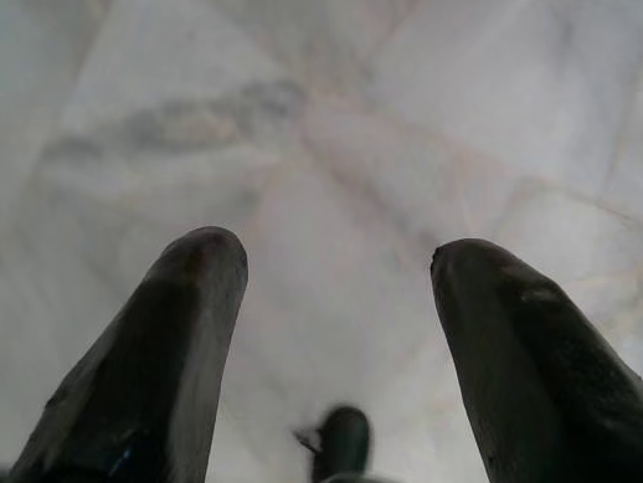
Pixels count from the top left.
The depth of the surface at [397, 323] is 66.5 centimetres.
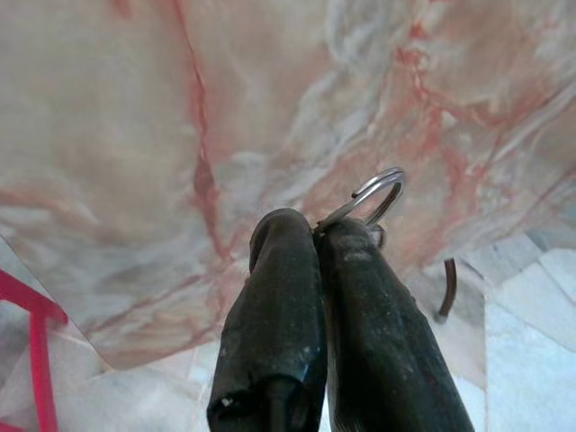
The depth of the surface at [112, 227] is 26.5 centimetres.
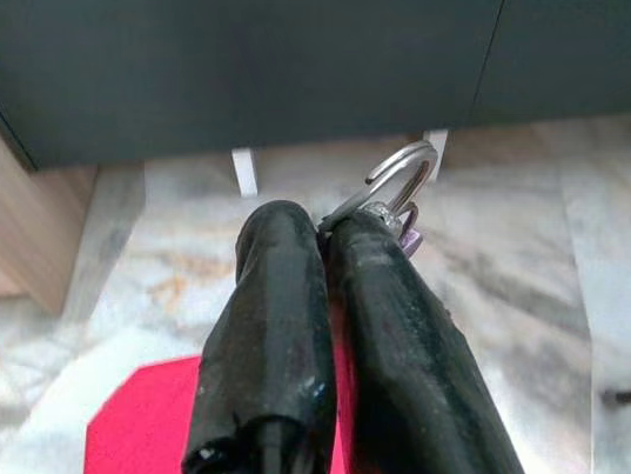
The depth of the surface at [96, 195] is 106.9 centimetres.
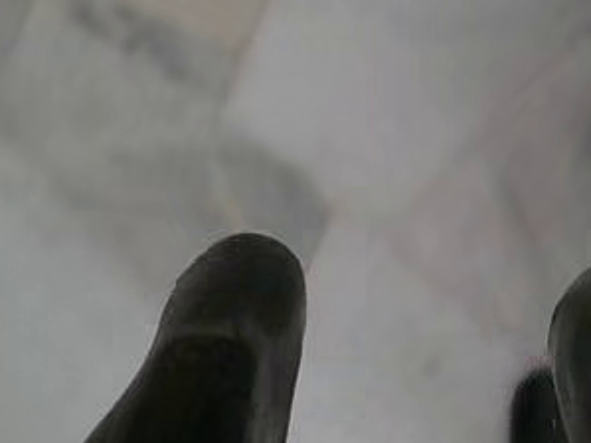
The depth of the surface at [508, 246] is 65.4 centimetres.
